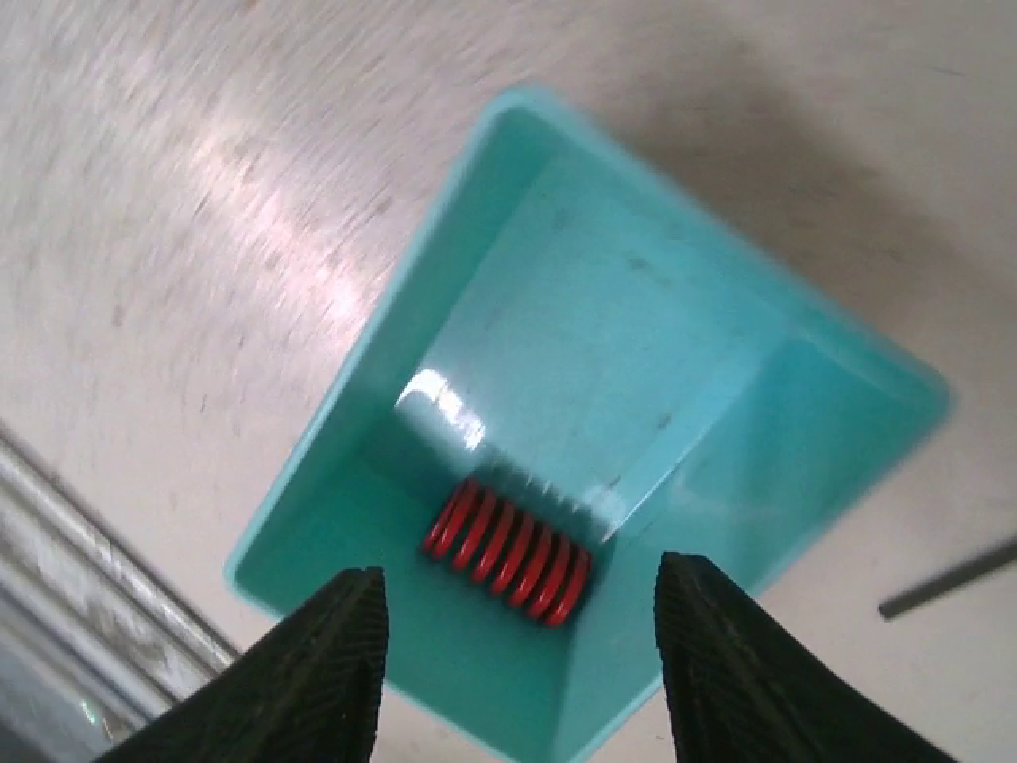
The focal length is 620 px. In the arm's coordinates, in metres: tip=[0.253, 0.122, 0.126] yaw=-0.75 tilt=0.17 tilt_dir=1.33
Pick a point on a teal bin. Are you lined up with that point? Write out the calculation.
Teal bin: pixel (577, 342)
Where the gripper would land: (541, 371)
Gap right in the image ≈ 0.012 m
Gap up in the image ≈ 0.009 m
Image right, in the arm's axes = (cos(yaw), sin(yaw)) = (cos(-0.75), sin(-0.75)) = (0.732, -0.682)
Image up, in the arm's axes = (-sin(yaw), cos(yaw)) = (0.682, 0.732)
Move = gap right * image right + gap up * image up = 0.012 * (0.732, -0.682) + 0.009 * (0.682, 0.732) = (0.015, -0.002) m
Target = tip + move = (0.253, 0.122) + (0.015, -0.002) = (0.268, 0.120) m
Length of the move = sqrt(0.015^2 + (-0.002)^2) = 0.015 m
Lined up (within 0.02 m)? 0.015 < 0.02, so yes
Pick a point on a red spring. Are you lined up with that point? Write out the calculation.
Red spring: pixel (528, 557)
Where the gripper would land: (541, 371)
Gap right in the image ≈ -0.003 m
Gap up in the image ≈ -0.057 m
Image right, in the arm's axes = (cos(yaw), sin(yaw)) = (cos(-0.75), sin(-0.75)) = (0.732, -0.682)
Image up, in the arm's axes = (-sin(yaw), cos(yaw)) = (0.682, 0.732)
Move = gap right * image right + gap up * image up = -0.003 * (0.732, -0.682) + (-0.057) * (0.682, 0.732) = (-0.041, -0.040) m
Target = tip + move = (0.253, 0.122) + (-0.041, -0.040) = (0.212, 0.082) m
Length of the move = sqrt((-0.041)^2 + (-0.040)^2) = 0.057 m
Lined up (within 0.02 m)? 0.057 >= 0.02, so no
